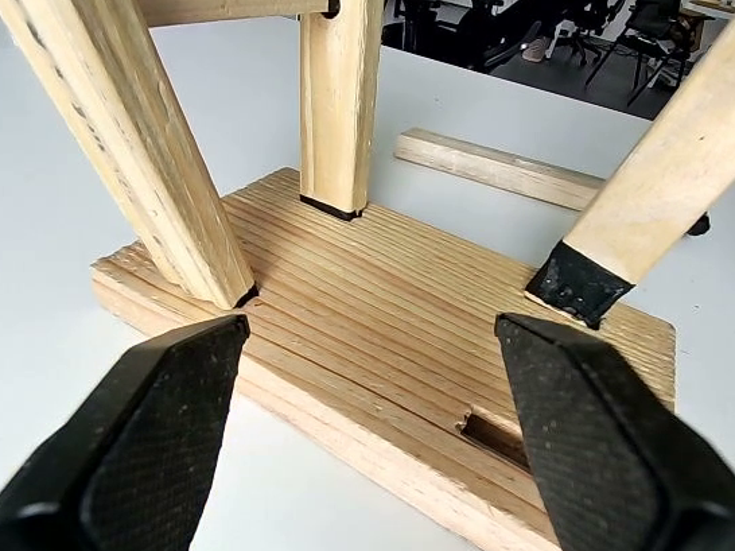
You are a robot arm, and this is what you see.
Relative to the camera, the spot at (431, 512) sits at a depth of 139 millimetres.
The 3D distance between the spot at (162, 361) and the spot at (319, 509) comes to 102 millimetres.
The straight-line distance between the spot at (517, 317) and the spot at (358, 528) is 96 millimetres.
The spot at (269, 266) is at a depth of 199 millimetres.
The picture puts the spot at (339, 524) at a depth of 137 millimetres.
Along the camera's viewing axis, the spot at (517, 317) is 96 millimetres out.
The spot at (358, 528) lies at roughly 137 millimetres from the camera.
